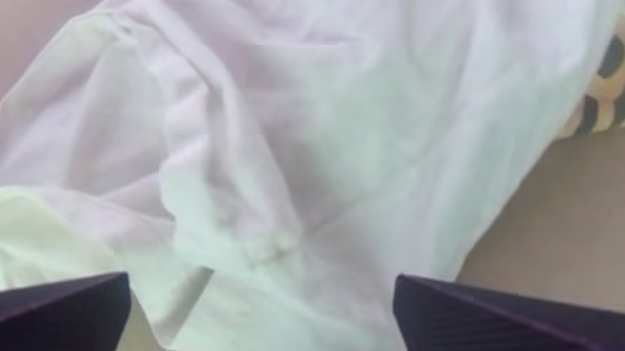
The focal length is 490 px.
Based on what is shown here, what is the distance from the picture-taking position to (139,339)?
251mm

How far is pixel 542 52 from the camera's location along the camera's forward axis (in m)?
0.216

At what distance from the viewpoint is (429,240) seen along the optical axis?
22.9 cm

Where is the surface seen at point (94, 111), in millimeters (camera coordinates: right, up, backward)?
(-132, 39, -273)

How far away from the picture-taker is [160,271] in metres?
0.231

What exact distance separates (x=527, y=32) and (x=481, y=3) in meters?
0.028

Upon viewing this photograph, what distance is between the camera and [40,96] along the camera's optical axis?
27.1 centimetres

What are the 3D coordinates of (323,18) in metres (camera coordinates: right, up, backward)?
(0.007, 0.078, -0.233)

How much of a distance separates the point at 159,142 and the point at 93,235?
0.246 ft

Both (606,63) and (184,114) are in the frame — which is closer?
(184,114)

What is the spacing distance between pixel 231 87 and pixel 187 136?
0.097ft

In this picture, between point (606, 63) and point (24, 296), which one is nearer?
point (24, 296)

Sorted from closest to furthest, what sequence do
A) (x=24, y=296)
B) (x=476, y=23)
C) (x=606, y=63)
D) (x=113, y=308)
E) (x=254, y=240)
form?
(x=24, y=296)
(x=113, y=308)
(x=254, y=240)
(x=476, y=23)
(x=606, y=63)

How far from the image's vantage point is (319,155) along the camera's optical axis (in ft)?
0.746

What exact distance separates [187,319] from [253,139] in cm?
10.4

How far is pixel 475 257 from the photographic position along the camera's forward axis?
0.269m

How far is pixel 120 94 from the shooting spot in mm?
275

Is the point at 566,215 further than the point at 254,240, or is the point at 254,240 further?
the point at 566,215

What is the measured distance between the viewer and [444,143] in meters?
0.226

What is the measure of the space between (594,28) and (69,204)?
0.284m

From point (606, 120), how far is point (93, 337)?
1.063 ft

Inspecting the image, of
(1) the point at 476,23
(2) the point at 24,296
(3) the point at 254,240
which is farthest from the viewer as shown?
(1) the point at 476,23

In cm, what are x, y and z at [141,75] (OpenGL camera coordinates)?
(-10.3, 6.1, -27.7)
